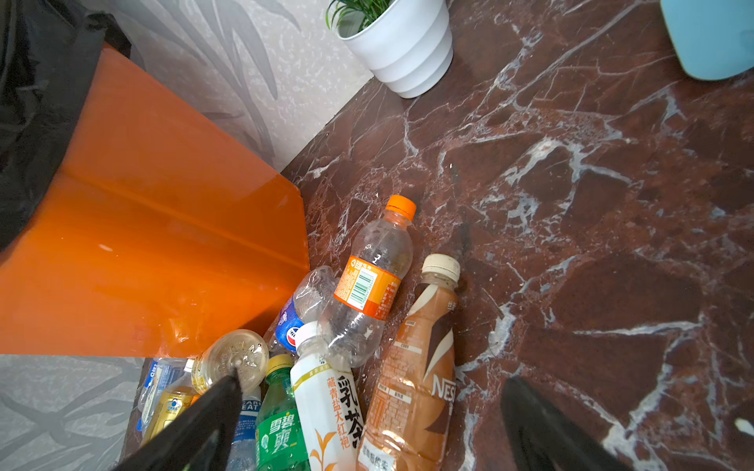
Question: If a visual-servo error is the brown bottle at x=414, y=393's pixel position minus the green Sprite bottle at x=281, y=447's, does the x part of that error point left or right?
Answer: right

Question: Picture this frame reflected across its horizontal center line. On which side of the brown bottle at x=414, y=393, right or left, does the green Sprite bottle at x=281, y=447 land?
Answer: left

